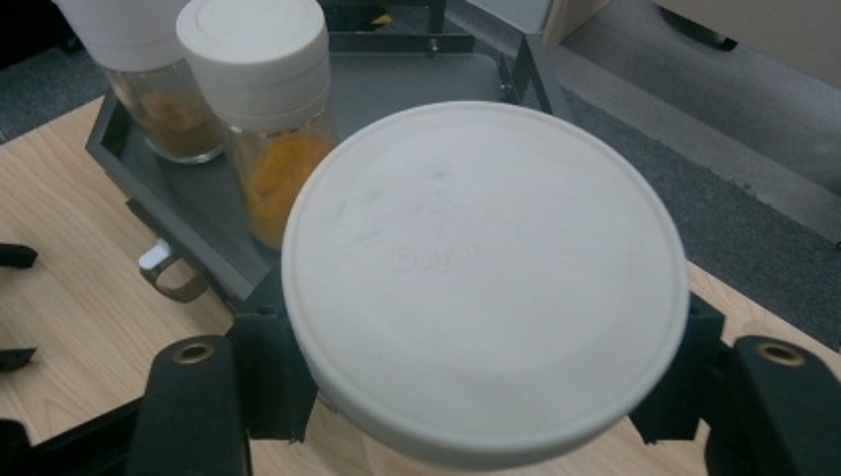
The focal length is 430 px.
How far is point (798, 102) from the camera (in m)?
1.475
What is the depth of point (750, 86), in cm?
150.5
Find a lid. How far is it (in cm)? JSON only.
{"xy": [484, 284], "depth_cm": 7.2}
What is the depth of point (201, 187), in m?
0.275
